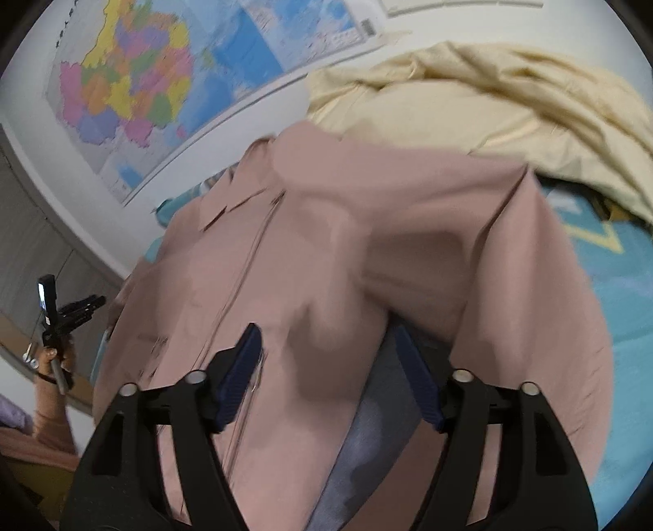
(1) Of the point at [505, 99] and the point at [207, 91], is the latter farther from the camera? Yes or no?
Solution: yes
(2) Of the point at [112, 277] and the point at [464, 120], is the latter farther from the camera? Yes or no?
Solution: no
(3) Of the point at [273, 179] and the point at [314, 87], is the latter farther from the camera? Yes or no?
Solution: no
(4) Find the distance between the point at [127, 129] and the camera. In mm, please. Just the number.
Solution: 407
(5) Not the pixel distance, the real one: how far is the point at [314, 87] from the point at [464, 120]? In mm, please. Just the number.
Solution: 189
